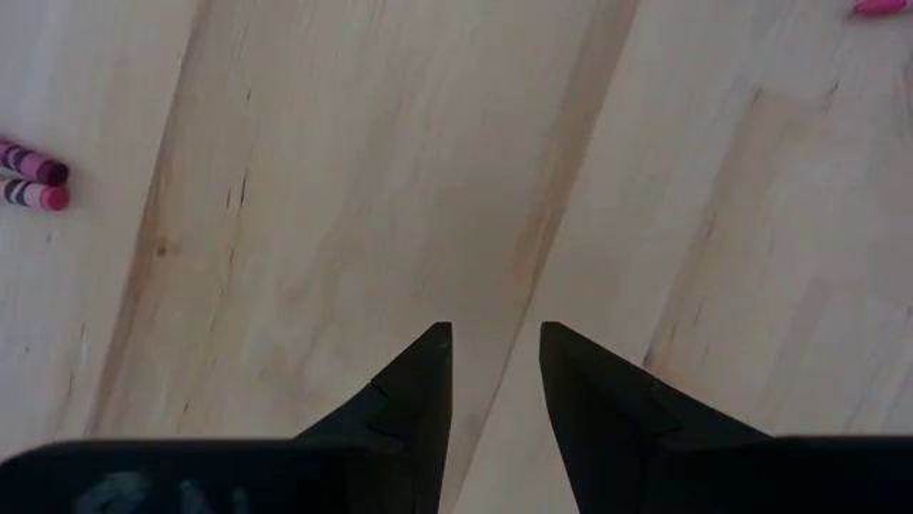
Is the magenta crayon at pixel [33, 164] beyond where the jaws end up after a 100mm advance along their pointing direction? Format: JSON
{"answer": false}
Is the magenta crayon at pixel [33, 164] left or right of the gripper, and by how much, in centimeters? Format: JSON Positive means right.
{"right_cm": -15.1}
